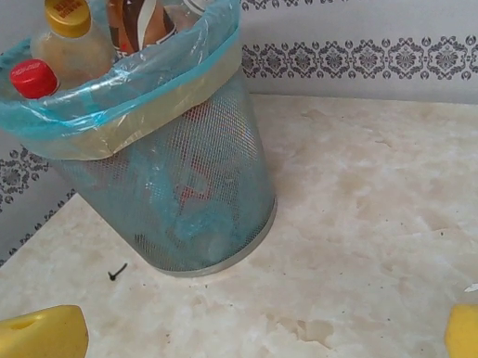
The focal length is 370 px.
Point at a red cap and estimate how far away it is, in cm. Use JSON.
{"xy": [33, 78], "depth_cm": 27.6}
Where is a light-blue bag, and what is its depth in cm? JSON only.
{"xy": [106, 98], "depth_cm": 26.6}
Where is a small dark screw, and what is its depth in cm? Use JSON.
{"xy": [117, 273], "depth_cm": 51.0}
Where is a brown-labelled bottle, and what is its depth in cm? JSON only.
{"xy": [138, 10], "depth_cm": 29.0}
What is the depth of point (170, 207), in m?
0.375
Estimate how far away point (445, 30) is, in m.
0.527
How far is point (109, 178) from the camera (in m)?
0.337
